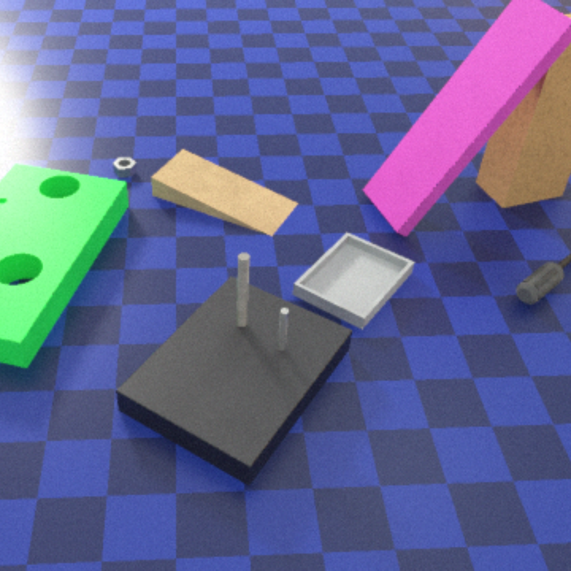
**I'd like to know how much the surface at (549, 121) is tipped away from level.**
90°

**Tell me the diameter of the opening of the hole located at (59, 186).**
1.4 inches

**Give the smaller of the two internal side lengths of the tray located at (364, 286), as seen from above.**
2.2 inches

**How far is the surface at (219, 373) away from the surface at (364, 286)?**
6.3 inches

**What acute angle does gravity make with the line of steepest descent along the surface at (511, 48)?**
34°

